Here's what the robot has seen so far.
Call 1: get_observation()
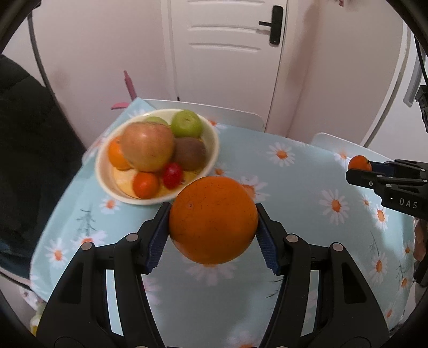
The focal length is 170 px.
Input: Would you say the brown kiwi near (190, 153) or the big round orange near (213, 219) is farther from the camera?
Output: The brown kiwi
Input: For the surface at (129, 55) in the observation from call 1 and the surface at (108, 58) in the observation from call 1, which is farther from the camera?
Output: The surface at (129, 55) in the observation from call 1
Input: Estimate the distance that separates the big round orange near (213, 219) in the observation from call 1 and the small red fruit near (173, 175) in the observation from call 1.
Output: ~13.1 centimetres
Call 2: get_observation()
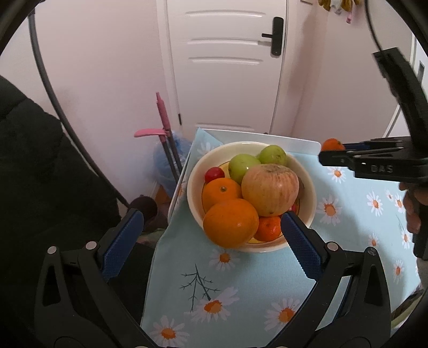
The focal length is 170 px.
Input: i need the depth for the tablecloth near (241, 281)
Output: ~17.1 centimetres
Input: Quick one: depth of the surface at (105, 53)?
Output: ~45.8 centimetres
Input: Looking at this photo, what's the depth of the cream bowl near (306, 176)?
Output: ~24.4 centimetres
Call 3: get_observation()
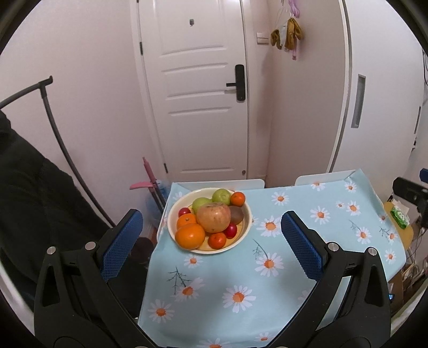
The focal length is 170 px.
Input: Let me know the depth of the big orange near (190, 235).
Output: ~28.3 centimetres
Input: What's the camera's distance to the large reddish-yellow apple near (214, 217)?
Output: ~30.5 centimetres
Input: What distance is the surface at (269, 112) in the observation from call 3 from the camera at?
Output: ~118.6 centimetres
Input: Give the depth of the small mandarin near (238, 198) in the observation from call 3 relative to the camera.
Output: ~38.6 centimetres
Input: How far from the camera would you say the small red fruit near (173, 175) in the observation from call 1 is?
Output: ~20.4 centimetres
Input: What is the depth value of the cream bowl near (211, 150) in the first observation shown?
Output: ~23.5 centimetres
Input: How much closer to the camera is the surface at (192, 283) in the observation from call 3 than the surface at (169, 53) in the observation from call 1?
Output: 71.6 centimetres
